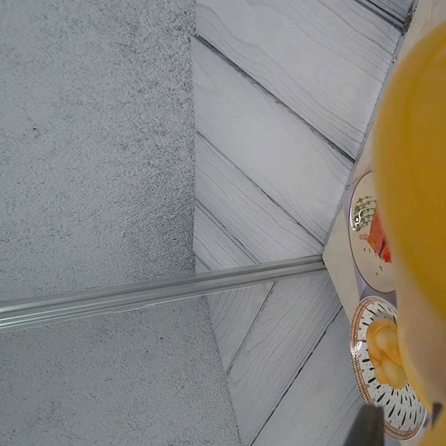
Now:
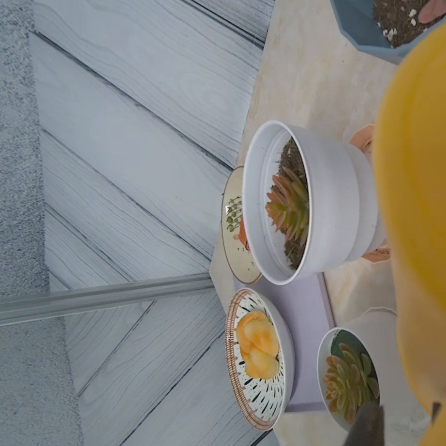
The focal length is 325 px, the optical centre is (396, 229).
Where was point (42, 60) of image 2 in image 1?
[200, 64]
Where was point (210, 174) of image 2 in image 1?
[332, 165]
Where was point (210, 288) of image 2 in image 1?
[321, 270]
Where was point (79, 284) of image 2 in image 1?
[217, 266]
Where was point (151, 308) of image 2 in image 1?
[274, 289]
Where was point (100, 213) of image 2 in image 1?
[236, 205]
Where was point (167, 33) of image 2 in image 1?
[312, 23]
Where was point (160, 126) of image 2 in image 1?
[294, 122]
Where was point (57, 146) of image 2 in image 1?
[207, 146]
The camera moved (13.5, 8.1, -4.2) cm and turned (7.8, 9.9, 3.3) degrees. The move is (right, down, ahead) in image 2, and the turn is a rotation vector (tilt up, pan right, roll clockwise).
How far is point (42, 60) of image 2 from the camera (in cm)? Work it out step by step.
Match in image 1: (200, 64)
Lens distortion: small, but non-square pixels can throw off triangulation
Depth by eye: about 41.8 cm
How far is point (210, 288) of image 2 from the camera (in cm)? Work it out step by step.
Match in image 1: (321, 270)
Lens distortion: small
With the camera's turn undone = (321, 270) rotated by (-7.8, -9.9, -3.3) degrees = (260, 326)
Disparity in x = 260 - 210 = 50 px
Pixels from centre = 260 - 396 = -136 px
Depth = (focal length * move right - pixels from centre * move ahead) / disparity = (325 * 13.5 - (-136) * (-4.2)) / 50 = (4387.5 - 571.2) / 50 = 3816.3 / 50 = 76.3 cm
